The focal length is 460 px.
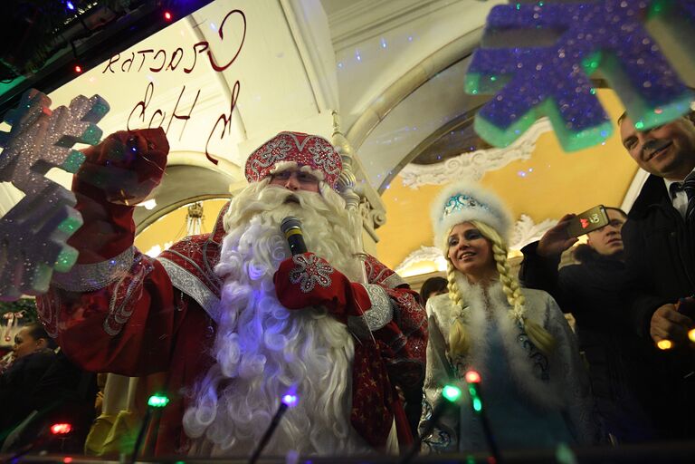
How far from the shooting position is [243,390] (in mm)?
983

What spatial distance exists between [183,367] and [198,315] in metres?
0.14

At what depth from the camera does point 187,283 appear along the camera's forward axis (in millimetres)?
1108

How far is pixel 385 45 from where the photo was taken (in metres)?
1.76

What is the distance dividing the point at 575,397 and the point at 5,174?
1059 millimetres

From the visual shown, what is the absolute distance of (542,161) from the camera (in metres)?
0.96

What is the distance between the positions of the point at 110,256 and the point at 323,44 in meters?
1.32

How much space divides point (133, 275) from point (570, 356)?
2.94 feet

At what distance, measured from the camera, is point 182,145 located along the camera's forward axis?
7.26 feet

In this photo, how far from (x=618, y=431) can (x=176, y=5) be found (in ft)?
4.15

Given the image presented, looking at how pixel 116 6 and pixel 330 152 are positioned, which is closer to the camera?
pixel 116 6

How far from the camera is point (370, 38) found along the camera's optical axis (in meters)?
1.75

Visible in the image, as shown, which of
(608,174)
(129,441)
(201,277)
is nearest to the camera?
(129,441)

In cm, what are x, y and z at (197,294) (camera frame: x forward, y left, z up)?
(110, 36, -15)

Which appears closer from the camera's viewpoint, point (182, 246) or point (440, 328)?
point (440, 328)

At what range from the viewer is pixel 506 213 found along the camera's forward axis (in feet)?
3.48

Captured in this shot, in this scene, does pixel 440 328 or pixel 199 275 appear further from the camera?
pixel 199 275

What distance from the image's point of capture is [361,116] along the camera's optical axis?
6.02ft

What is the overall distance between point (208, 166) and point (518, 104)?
2037 millimetres

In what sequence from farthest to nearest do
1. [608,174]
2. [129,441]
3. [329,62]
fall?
[329,62] > [608,174] > [129,441]

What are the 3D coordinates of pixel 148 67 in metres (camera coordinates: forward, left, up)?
(1.45, 0.63, 0.52)

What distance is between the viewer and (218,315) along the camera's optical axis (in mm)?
1102

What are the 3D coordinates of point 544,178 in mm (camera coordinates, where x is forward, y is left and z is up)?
(1089, -470, 128)
